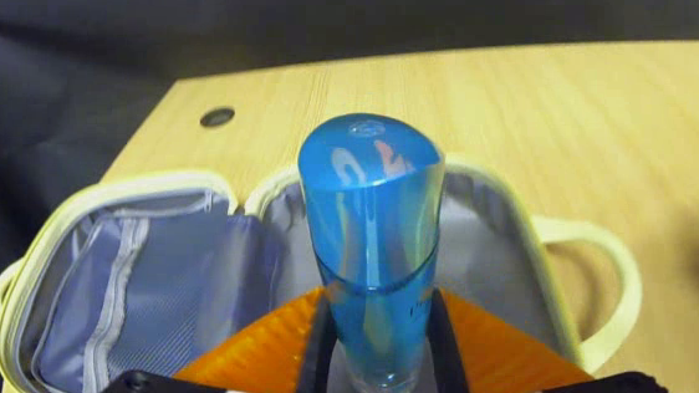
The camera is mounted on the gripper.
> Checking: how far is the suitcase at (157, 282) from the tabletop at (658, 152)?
about 572 mm
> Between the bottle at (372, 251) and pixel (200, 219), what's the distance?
about 327 mm
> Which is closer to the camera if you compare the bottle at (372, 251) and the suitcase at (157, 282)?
the bottle
